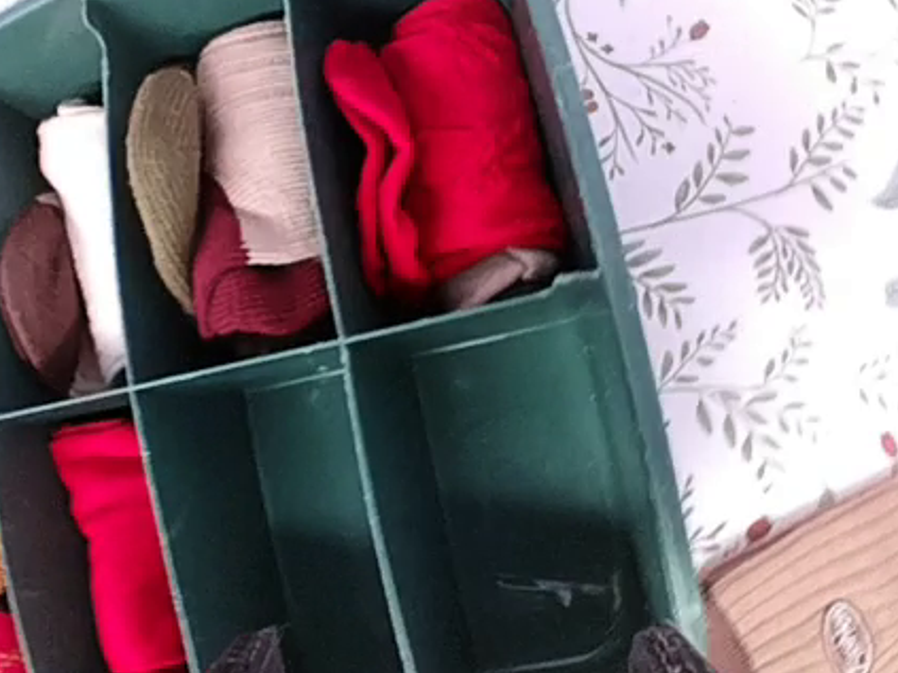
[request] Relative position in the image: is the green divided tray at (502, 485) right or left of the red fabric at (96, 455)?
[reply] Right.
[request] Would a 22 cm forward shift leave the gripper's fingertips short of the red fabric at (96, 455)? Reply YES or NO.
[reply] NO.
